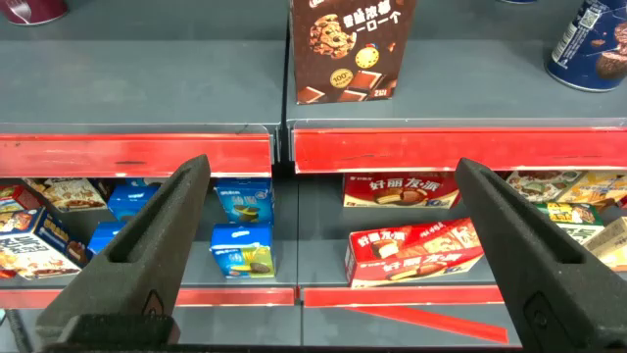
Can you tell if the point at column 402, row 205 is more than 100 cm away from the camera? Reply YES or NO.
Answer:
NO.
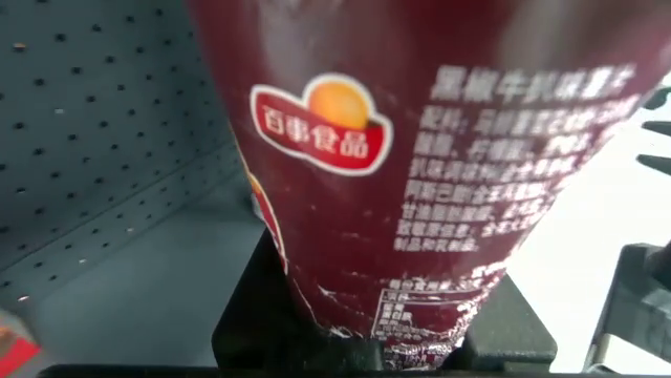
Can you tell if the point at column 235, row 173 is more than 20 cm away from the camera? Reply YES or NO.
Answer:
YES.
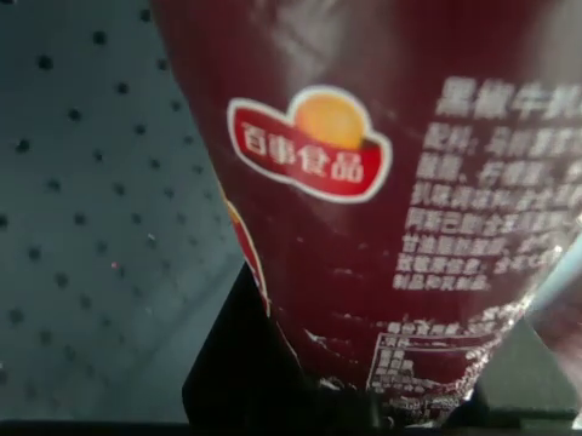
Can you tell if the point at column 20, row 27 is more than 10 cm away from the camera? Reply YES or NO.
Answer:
YES.
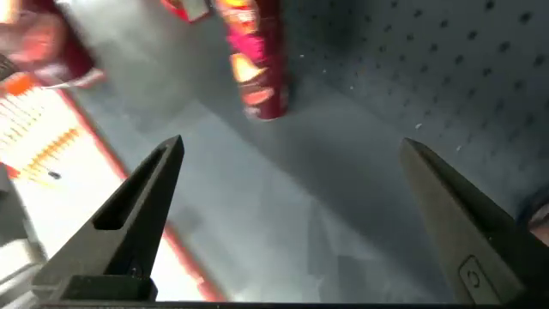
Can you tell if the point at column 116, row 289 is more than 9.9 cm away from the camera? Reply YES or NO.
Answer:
NO.
